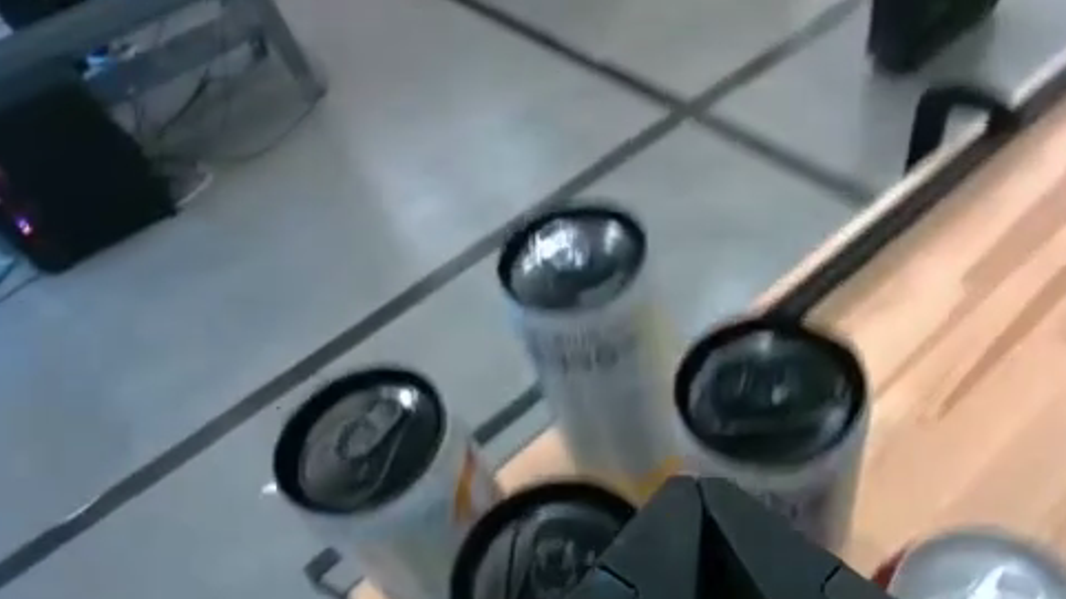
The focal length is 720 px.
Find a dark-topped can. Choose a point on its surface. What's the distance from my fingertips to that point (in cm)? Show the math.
Where the fingertips would meet: at (701, 511), depth ≈ 11.0 cm
Dark-topped can: at (573, 279), depth ≈ 24.0 cm
Forward = object depth − fingertip depth = 24.0 − 11.0 = 13.0 cm
Right of the fingertips ≈ -3.1 cm
Down from the fingertips ≈ -5.5 cm
Straight-line distance = √(forward² + right² + down²) = √(13.0² + (-3.1)² + (-5.5)²) = 14.5 cm
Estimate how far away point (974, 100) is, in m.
0.678
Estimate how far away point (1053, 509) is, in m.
0.473
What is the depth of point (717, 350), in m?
0.212
